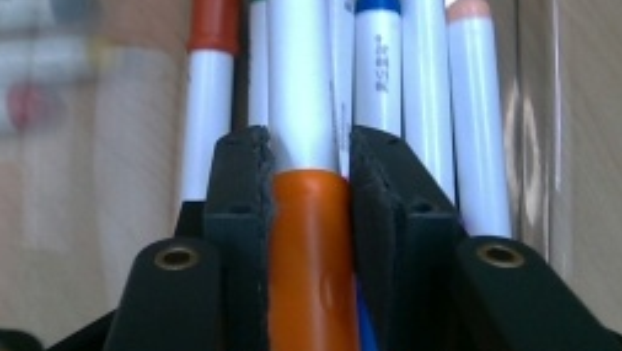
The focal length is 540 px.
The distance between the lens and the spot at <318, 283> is 0.094 meters.
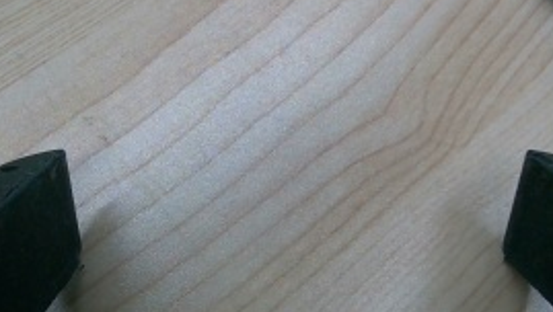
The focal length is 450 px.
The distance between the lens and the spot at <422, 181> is 0.103 meters.
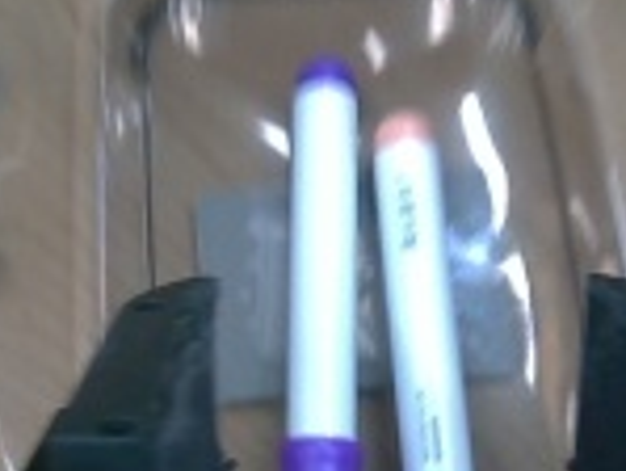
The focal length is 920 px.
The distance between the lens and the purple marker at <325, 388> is 0.187 meters.
